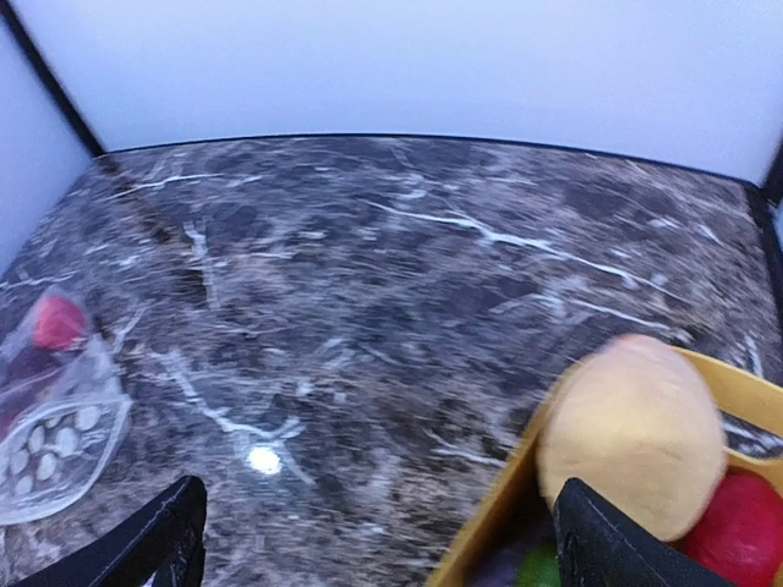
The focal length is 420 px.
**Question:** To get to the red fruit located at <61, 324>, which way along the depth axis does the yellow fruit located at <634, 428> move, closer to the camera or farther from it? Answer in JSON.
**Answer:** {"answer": "farther"}

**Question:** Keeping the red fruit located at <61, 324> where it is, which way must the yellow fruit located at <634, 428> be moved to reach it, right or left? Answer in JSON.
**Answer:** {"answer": "left"}

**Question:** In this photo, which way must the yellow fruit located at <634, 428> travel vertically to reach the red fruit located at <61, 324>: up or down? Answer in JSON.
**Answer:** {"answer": "up"}

